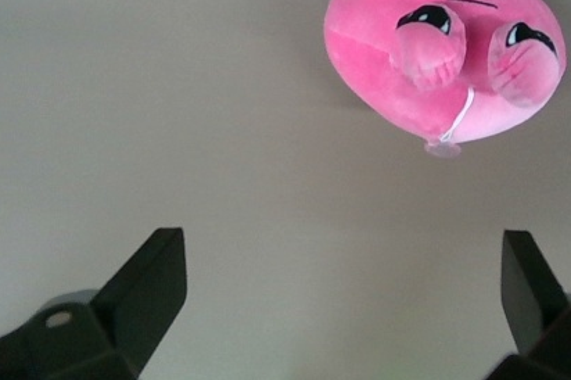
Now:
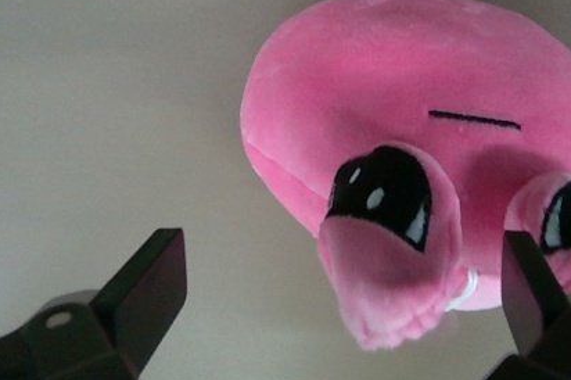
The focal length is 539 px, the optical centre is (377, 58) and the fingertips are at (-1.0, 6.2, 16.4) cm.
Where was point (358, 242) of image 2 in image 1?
[415, 30]
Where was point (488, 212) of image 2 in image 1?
[480, 49]
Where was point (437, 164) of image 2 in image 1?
[453, 11]
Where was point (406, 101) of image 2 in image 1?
out of view
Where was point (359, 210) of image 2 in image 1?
[415, 20]
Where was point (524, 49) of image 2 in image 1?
out of view
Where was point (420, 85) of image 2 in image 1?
out of view
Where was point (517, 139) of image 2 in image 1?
[495, 12]
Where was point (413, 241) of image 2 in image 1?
[444, 31]
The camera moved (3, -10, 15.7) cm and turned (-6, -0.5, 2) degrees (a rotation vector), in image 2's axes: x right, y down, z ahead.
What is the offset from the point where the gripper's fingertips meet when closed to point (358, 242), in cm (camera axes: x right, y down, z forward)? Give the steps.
In image 1: (415, 30)
Lens distortion: small
Without the rotation = (415, 30) rotated by (6, 0.5, -2) degrees = (418, -29)
Parallax in y = -29 − 242 = -271 px
Pixels from centre = -29 − 58 = -87 px
Depth = (focal length × move down − pixels from centre × move ahead) / parallax = (539 × (-10) − (-87) × 15.7) / (-271) = (-5390 − (-1365.9)) / (-271) = -4024.1 / (-271) = 14.8 cm
Right of the camera = (x − centre x) × depth / focal length = (358 − 377) × 14.8 / 539 = -0.5 cm
Down from the camera = (y − centre y) × depth / focal length = (242 − 58) × 14.8 / 539 = 5.1 cm
From the fingertips = (right, down, depth) − fingertips = (-0.5, 5.1, 14.8) − (-1.0, 6.2, 16.4) = (0.5, -1.1, -1.6) cm
Between the fingers? maybe
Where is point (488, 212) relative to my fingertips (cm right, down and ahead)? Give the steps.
In image 1: (480, 49)
Lens distortion: small
Without the rotation = (480, 49) rotated by (6, 0.5, -2) degrees = (484, -12)
Parallax in y = -12 − 212 = -224 px
Pixels from centre = -12 − 58 = -70 px
Depth = (focal length × move down − pixels from centre × move ahead) / parallax = (539 × (-10) − (-70) × 15.7) / (-224) = (-5390 − (-1099)) / (-224) = -4291 / (-224) = 19.2 cm
Right of the camera = (x − centre x) × depth / focal length = (488 − 377) × 19.2 / 539 = 4.0 cm
Down from the camera = (y − centre y) × depth / focal length = (212 − 58) × 19.2 / 539 = 5.5 cm
From the fingertips = (right, down, depth) − fingertips = (4.0, 5.5, 19.2) − (-1.0, 6.2, 16.4) = (5.0, -0.7, 2.8) cm
Between the fingers? no
